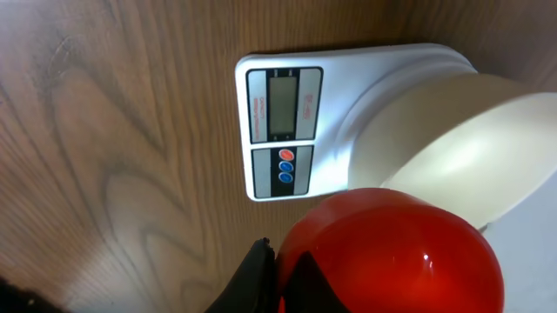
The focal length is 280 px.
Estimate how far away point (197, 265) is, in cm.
37.6
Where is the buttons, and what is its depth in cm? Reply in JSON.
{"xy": [285, 165], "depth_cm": 26.3}
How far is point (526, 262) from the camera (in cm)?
49.0
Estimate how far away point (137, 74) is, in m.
0.192
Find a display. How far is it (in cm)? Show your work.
Pixel: (283, 104)
Edges: (268, 105), (295, 105)
Size in the image = 295 - 268 = 27 px
Physical size: about 2.1 cm
Distance = focal length * physical size / size in the image = 280 * 2.1 / 27 = 21.8 cm
